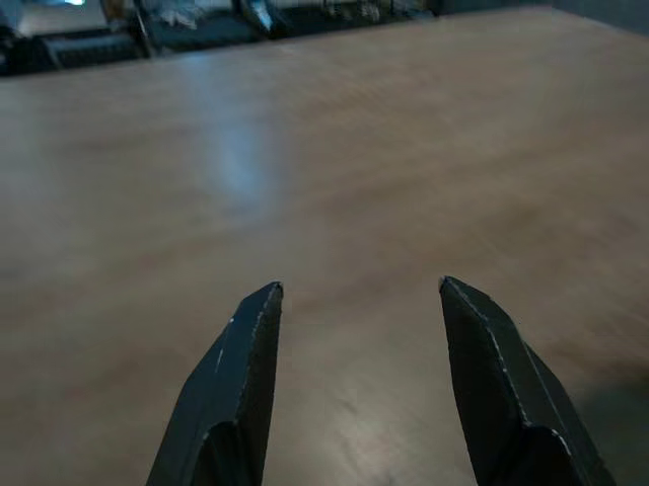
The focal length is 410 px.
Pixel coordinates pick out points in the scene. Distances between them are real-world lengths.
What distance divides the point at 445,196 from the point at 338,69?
0.906 feet

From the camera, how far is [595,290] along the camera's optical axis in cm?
23.9

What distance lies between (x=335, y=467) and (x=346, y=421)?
0.02 m

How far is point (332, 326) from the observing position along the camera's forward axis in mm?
217

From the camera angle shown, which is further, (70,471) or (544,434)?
(70,471)

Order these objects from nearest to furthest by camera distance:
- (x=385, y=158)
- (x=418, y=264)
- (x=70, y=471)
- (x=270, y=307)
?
(x=270, y=307) < (x=70, y=471) < (x=418, y=264) < (x=385, y=158)

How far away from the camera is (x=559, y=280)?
0.799ft

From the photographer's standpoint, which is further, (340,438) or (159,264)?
(159,264)

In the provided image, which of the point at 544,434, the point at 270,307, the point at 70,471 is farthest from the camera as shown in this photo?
the point at 70,471

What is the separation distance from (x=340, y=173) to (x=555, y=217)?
0.16m

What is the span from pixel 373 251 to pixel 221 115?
23.7 centimetres

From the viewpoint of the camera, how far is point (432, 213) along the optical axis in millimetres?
289

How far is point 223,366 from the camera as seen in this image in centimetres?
7.4

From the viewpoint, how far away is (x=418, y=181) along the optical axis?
12.54 inches

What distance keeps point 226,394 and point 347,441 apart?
12.3 centimetres

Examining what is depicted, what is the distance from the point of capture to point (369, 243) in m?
0.27

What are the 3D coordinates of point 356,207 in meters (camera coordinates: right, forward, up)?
(0.020, 0.295, 0.024)

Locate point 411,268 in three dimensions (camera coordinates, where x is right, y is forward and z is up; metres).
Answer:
(0.050, 0.249, -0.017)

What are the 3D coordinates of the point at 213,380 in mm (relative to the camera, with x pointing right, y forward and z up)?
(-20, 71, -24)

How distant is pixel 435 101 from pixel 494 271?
24.3 cm

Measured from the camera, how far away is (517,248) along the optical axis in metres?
0.26

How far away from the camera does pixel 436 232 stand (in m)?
0.28

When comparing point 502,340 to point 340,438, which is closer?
point 502,340
